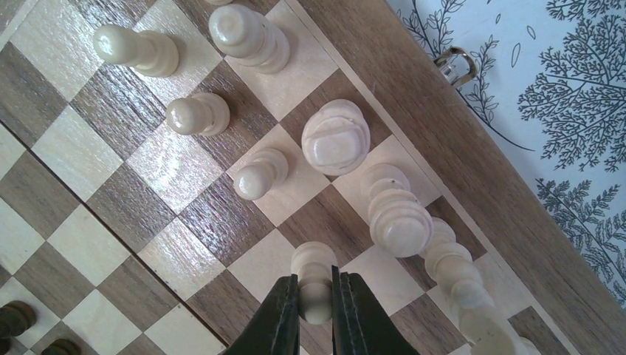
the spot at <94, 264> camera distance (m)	0.144
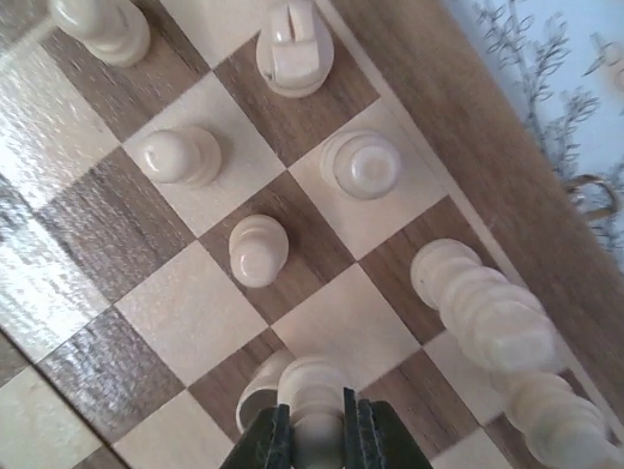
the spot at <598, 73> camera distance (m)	0.154
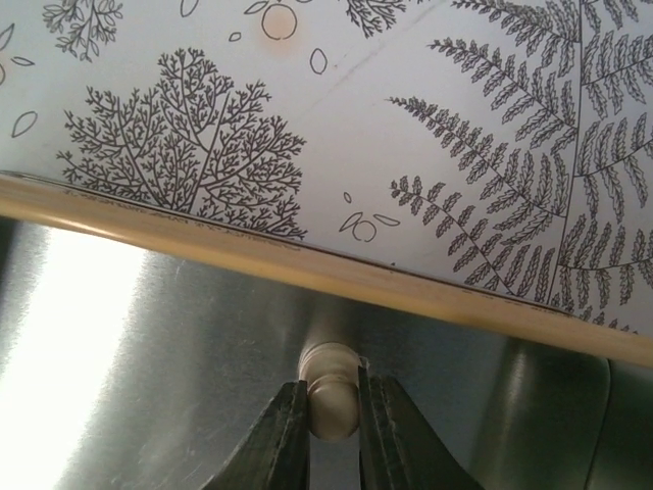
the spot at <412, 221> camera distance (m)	0.116
